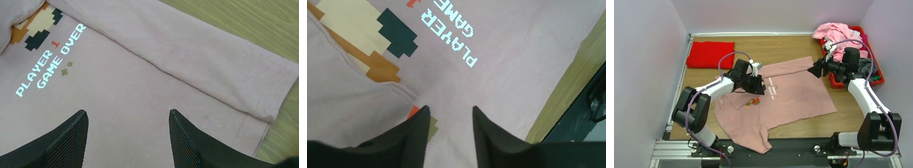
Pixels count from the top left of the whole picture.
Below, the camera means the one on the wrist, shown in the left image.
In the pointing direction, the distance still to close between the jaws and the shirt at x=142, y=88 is 0.132 m.
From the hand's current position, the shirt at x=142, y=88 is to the right.
